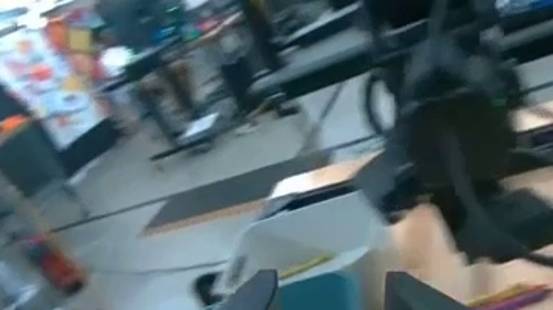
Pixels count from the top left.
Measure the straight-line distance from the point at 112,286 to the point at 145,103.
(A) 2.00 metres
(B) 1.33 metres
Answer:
A
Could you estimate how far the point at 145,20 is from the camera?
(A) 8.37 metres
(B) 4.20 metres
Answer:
B
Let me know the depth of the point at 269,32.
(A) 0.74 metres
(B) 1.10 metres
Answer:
B
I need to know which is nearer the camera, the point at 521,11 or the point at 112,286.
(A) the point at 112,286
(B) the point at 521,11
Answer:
B
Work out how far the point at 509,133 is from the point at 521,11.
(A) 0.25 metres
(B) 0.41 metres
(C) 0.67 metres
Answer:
C
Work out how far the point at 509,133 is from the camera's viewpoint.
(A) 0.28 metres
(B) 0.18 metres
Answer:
A
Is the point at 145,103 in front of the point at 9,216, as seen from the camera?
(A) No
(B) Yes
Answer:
A
